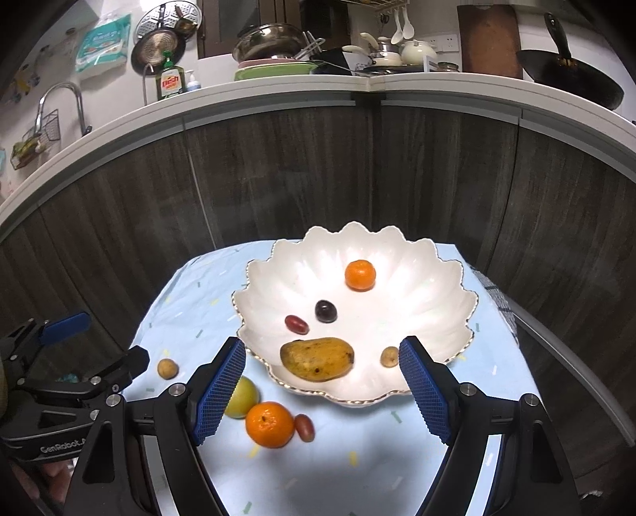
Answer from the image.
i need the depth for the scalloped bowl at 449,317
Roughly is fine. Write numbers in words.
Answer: twenty-six centimetres
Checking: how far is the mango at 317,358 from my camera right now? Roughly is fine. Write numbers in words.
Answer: twenty-two centimetres
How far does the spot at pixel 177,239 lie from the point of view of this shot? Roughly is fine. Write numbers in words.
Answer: forty-seven centimetres
